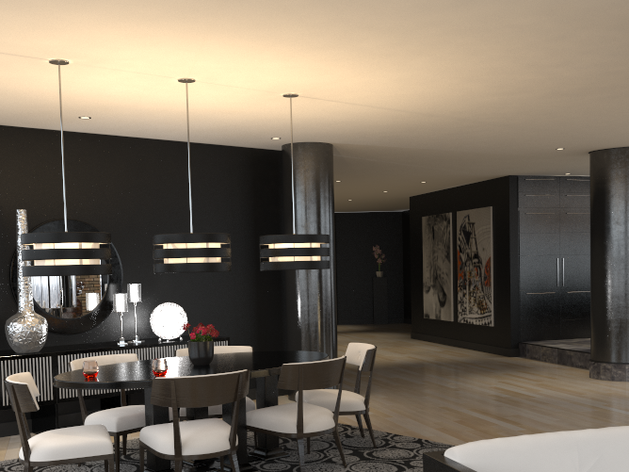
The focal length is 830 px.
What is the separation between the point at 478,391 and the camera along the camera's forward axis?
9.15m

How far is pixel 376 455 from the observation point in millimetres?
6076

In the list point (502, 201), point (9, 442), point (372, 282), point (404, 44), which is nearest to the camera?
point (404, 44)

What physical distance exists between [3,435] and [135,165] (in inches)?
111

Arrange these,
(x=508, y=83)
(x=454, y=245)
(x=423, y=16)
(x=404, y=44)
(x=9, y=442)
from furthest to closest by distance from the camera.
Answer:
(x=454, y=245)
(x=9, y=442)
(x=508, y=83)
(x=404, y=44)
(x=423, y=16)

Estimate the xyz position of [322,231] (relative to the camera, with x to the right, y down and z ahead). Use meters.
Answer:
(0.09, -0.04, 8.81)

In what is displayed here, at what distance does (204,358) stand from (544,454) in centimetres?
325

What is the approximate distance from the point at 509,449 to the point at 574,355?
8721 mm

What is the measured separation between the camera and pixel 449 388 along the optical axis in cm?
942

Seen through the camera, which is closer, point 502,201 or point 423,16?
point 423,16

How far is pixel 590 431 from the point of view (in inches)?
119

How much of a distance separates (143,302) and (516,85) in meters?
4.14

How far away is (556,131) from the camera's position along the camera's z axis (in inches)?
332

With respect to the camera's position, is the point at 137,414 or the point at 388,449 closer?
the point at 137,414

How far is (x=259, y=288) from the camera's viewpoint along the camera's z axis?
358 inches

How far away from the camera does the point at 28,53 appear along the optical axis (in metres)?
5.09

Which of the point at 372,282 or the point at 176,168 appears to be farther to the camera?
the point at 372,282

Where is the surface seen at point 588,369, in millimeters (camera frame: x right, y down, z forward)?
(3599, 1754, 10747)

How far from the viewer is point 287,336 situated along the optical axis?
892cm

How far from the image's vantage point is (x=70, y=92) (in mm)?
6198

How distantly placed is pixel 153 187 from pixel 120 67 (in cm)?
297

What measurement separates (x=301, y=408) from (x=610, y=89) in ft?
11.2

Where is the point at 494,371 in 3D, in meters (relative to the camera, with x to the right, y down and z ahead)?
(2.38, 1.78, 10.79)
